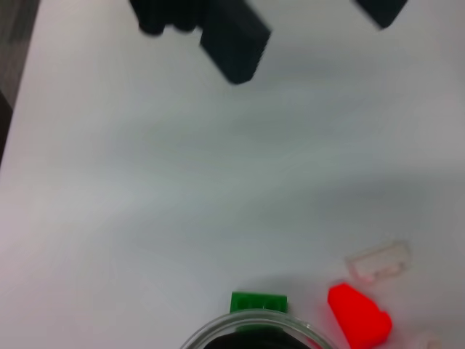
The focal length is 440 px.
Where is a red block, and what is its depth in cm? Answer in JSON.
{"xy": [360, 320], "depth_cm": 22.9}
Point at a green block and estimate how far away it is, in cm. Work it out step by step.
Location: (258, 301)
Edges: (230, 302), (287, 302)
Span in the image = 287 − 230 = 57 px
True span ≈ 3.1 cm
Distance = focal length × true span / span in the image = 440 × 3.1 / 57 = 23.9 cm
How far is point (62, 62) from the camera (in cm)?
40.7
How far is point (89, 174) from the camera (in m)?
0.323
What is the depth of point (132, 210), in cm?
30.0
